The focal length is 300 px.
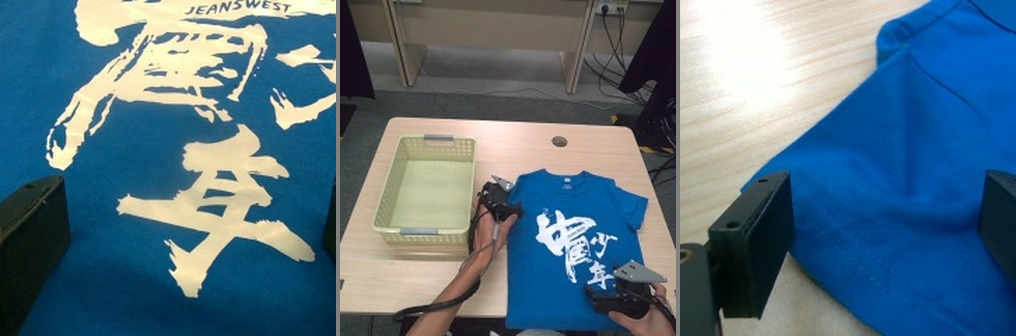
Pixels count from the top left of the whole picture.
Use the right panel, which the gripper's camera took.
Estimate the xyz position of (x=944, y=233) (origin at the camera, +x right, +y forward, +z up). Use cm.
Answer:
(3.0, 9.3, -2.0)

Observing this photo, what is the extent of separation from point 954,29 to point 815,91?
8.7cm

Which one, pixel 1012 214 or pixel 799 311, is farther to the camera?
pixel 799 311

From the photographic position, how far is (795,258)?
0.304 ft

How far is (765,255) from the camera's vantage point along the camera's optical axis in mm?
73

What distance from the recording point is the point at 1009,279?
0.077 meters

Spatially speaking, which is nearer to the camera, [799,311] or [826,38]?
[799,311]

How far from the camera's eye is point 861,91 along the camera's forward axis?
12.3 cm

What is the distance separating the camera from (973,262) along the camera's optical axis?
89mm

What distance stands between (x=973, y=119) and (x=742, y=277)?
0.106 m

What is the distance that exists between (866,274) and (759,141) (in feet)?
0.261

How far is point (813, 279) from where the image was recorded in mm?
94

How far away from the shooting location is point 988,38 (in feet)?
0.535

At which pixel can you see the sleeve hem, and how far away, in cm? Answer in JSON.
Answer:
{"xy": [868, 245], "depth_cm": 9.2}

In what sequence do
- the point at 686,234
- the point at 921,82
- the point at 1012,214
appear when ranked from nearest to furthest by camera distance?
the point at 1012,214
the point at 686,234
the point at 921,82

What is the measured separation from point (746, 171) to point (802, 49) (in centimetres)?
7.9

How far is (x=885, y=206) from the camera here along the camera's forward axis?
9.5 centimetres

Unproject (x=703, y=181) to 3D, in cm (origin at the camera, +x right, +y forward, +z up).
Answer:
(-6.0, 12.9, -0.6)
